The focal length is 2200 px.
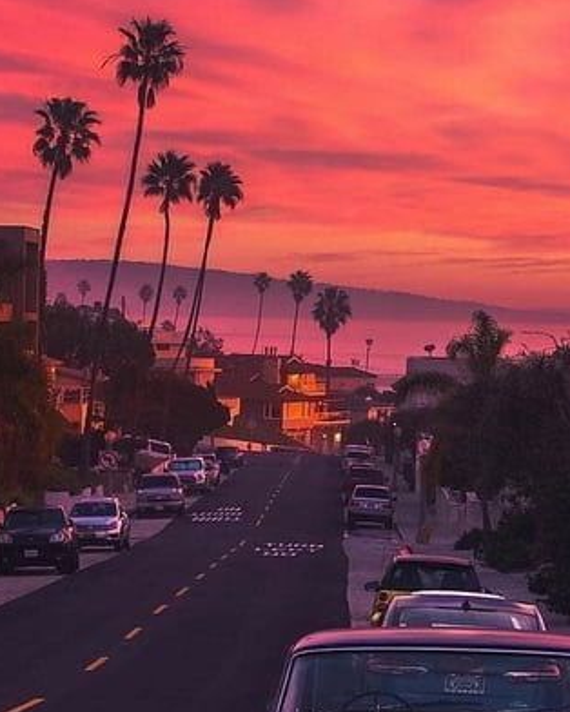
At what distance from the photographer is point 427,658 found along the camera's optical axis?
1066cm

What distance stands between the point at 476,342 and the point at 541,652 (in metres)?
64.0

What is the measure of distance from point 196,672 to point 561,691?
1979 cm

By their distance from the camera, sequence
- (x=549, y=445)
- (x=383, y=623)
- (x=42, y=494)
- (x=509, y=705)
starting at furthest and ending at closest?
(x=42, y=494) → (x=549, y=445) → (x=383, y=623) → (x=509, y=705)

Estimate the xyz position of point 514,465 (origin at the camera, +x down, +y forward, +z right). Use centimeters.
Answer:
(298, 5975, 625)

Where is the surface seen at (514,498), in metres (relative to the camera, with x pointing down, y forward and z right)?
(4.05, 62.46, 6.54)

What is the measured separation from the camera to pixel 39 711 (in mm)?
24444

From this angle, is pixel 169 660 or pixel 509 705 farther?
pixel 169 660

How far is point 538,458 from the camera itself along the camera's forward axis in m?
56.8

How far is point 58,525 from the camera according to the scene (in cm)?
5460

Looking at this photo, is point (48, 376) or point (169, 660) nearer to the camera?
point (169, 660)

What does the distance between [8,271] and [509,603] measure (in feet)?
145

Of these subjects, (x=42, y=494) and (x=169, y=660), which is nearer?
(x=169, y=660)

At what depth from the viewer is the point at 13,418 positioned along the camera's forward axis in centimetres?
5983

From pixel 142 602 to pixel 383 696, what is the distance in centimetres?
3533

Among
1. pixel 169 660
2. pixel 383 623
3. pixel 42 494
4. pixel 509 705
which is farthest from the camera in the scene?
pixel 42 494

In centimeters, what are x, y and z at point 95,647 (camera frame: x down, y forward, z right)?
(462, 3464, -301)

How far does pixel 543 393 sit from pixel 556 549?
15080 mm

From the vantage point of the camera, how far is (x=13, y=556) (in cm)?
5403

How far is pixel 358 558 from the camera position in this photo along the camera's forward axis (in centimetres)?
6406

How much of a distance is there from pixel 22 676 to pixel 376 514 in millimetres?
49964

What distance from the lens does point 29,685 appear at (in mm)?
28012

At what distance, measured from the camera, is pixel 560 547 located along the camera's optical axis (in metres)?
43.4
